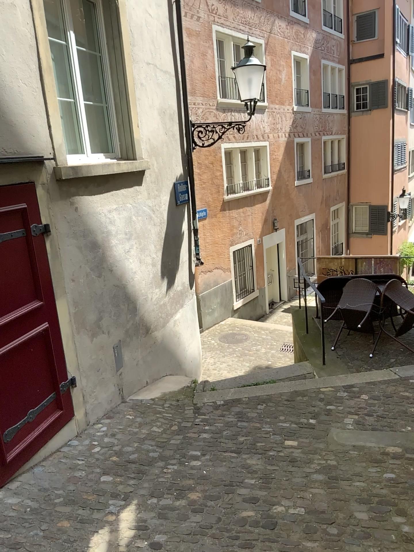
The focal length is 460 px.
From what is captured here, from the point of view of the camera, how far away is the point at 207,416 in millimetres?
4344

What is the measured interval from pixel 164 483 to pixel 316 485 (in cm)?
102

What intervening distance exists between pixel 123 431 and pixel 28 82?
290 cm

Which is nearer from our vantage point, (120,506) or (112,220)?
(120,506)

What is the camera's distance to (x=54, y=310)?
3.60 m

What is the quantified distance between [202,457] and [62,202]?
2.30 m

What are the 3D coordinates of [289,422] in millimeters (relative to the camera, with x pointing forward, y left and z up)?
(4070, -718, -1313)

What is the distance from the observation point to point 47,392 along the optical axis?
140 inches

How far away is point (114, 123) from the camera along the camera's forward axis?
4.72 m

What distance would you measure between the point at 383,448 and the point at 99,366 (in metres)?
2.57

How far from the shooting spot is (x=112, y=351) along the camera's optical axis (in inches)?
183

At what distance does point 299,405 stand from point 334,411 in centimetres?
35

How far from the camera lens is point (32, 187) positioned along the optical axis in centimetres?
335

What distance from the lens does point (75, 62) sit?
13.9 feet

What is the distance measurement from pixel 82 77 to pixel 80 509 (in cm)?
364

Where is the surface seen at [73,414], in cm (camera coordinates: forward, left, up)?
(388, 114, -118)

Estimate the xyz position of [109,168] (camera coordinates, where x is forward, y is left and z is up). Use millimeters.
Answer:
(4359, 928, 1007)

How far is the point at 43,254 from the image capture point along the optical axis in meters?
3.46

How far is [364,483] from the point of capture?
117 inches
